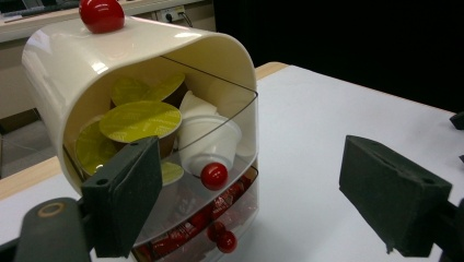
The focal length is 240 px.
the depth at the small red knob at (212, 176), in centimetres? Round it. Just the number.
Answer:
14
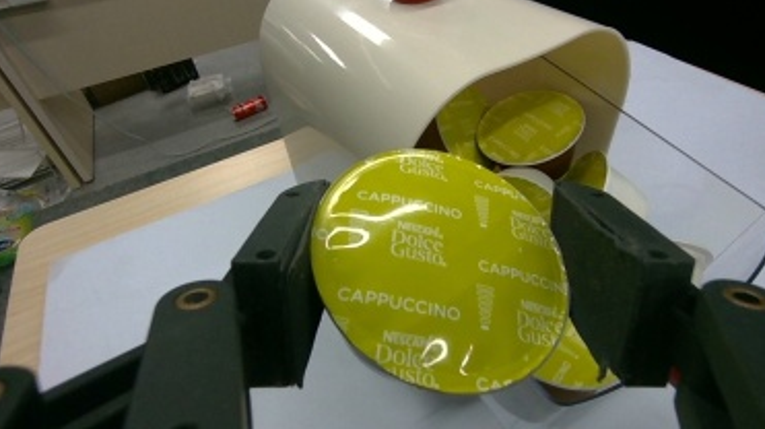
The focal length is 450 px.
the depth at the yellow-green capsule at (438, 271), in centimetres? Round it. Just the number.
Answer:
9
